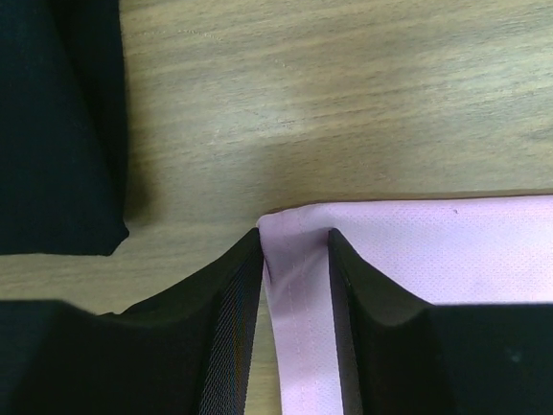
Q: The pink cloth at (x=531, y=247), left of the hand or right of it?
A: Right.
